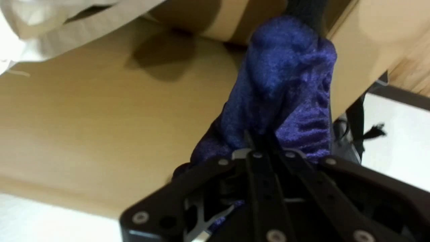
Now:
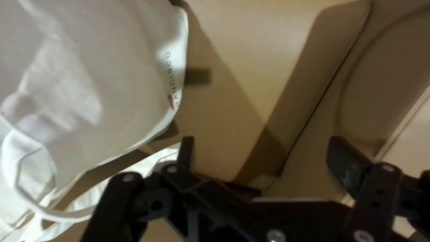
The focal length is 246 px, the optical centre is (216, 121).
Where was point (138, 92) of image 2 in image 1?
out of view
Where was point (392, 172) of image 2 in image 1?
on the gripper
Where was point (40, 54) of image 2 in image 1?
out of view
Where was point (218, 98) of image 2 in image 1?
out of view
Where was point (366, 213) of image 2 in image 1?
on the gripper
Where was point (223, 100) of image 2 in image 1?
out of view
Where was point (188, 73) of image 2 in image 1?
out of view
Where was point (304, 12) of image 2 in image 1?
out of view
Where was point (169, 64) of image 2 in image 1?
out of view
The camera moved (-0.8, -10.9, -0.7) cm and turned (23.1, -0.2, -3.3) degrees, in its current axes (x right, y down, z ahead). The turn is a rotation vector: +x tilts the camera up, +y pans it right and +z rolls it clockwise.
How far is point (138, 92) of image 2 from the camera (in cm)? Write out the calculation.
Match in image 1: out of view, so can't triangulate
Depth ~ 31.9 cm
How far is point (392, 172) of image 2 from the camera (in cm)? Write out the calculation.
Match in image 1: it moves with the camera, so can't triangulate
Depth ~ 11.2 cm
